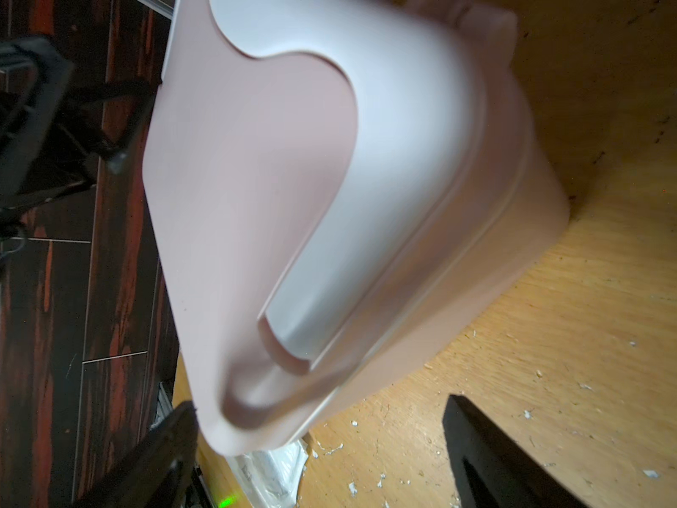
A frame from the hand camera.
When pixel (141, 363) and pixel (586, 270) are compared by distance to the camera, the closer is pixel (586, 270).
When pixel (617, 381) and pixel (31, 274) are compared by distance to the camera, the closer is pixel (617, 381).
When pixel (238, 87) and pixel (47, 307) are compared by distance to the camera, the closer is pixel (238, 87).
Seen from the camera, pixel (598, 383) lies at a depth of 6 in.
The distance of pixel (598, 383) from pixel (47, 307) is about 28 in.
